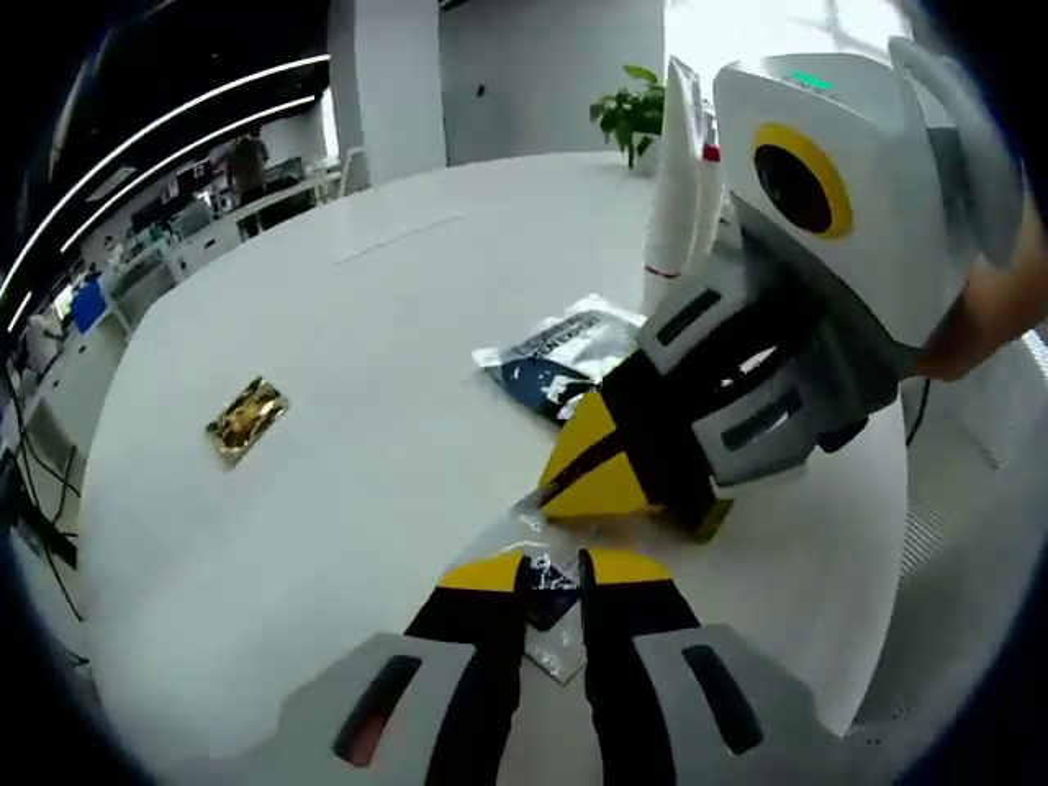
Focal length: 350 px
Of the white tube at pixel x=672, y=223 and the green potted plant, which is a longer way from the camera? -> The green potted plant.
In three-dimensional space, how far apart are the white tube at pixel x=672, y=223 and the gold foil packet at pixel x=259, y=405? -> Around 307 millimetres.
